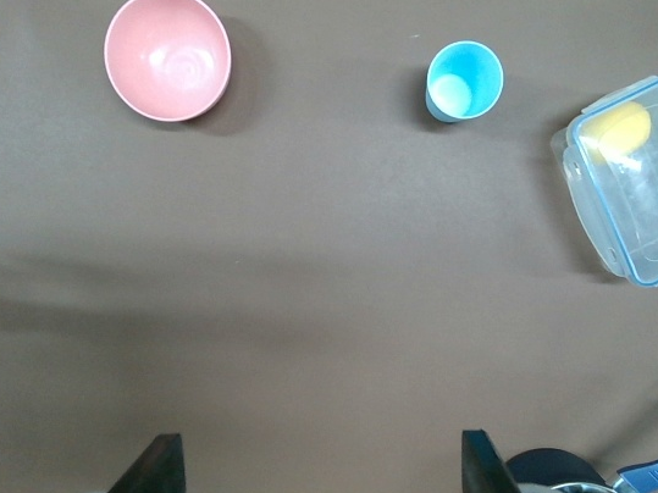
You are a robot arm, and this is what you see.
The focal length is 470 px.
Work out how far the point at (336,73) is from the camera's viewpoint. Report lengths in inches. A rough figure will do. It's roughly 22 in from the lens.
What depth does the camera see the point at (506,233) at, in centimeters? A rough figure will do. I'd estimate 56 cm.
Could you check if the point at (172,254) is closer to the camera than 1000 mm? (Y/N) Y
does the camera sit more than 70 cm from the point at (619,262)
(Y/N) N
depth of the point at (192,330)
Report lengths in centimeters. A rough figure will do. Maybe 59 cm.
